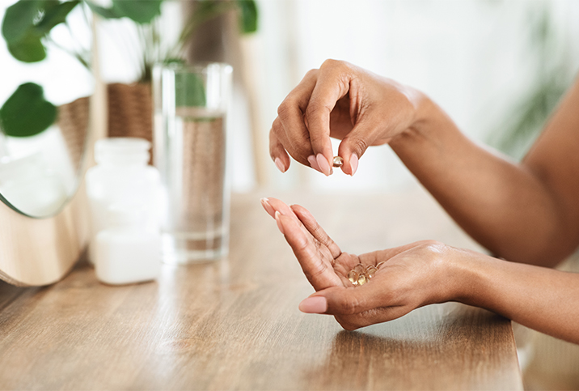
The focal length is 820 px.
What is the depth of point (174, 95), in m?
0.663
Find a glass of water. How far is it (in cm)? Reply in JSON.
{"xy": [193, 159], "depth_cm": 67.8}
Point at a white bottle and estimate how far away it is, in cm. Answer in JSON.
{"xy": [122, 181], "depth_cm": 63.9}
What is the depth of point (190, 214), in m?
0.683
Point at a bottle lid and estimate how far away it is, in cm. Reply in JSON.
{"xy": [122, 150], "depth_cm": 63.9}
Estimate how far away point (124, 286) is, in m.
0.633
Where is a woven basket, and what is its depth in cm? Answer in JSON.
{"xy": [130, 111], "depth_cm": 84.2}
